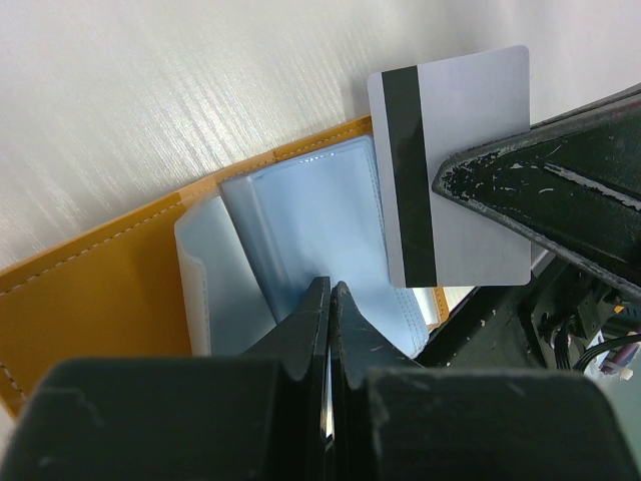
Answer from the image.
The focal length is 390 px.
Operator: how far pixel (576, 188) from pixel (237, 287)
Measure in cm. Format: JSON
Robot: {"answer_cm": 11.4}
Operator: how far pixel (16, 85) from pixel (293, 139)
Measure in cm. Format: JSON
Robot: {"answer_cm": 8.2}
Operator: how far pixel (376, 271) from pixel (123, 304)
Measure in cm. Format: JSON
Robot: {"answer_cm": 9.4}
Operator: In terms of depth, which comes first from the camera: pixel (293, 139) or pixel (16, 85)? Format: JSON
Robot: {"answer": "pixel (16, 85)"}
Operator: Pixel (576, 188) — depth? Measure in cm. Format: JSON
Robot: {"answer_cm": 12.5}
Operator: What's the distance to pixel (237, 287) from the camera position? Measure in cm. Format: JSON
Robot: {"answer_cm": 12.6}
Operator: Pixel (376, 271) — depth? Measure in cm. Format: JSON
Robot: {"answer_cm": 16.3}
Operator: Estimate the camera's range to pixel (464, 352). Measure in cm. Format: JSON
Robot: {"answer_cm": 20.9}
